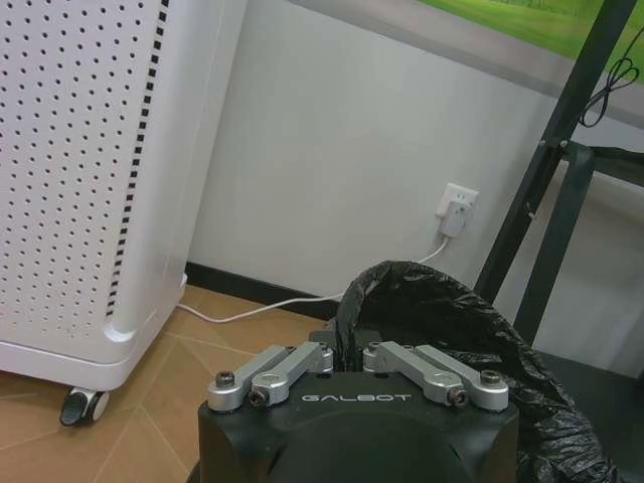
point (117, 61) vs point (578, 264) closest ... Point (117, 61).
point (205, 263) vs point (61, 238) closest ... Point (61, 238).
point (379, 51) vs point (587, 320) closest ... Point (379, 51).
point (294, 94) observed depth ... 89.3 centimetres.
